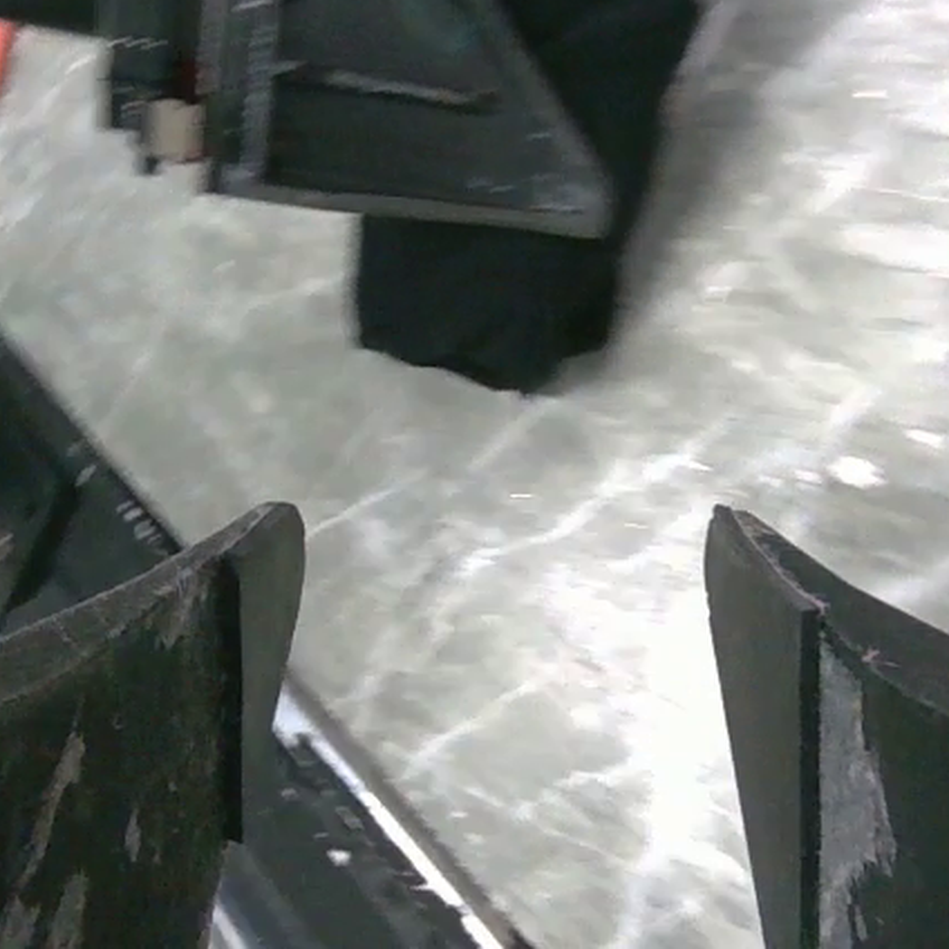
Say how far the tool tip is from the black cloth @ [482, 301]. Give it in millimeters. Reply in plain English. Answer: The distance from the fingertips to the black cloth @ [482, 301] is 87 mm.
